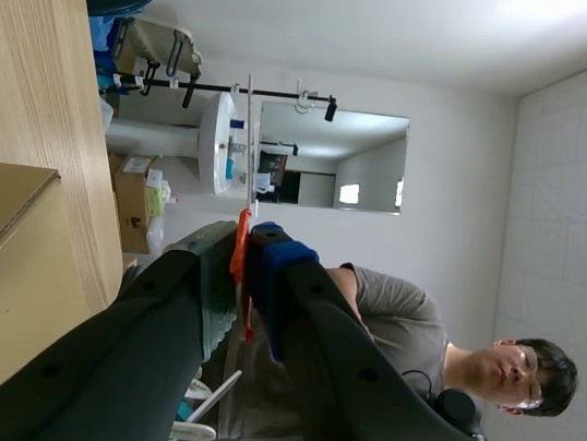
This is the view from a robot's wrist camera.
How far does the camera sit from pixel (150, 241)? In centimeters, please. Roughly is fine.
It's about 222 centimeters away.
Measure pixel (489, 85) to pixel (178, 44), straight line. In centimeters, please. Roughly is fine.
Best guess: 171 centimeters.
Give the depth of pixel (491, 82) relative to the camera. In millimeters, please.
Its depth is about 2375 millimeters.
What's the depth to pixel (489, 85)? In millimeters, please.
That's 2415 millimeters.
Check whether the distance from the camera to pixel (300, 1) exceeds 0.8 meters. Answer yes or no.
Yes.
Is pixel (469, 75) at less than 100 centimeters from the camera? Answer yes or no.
No.
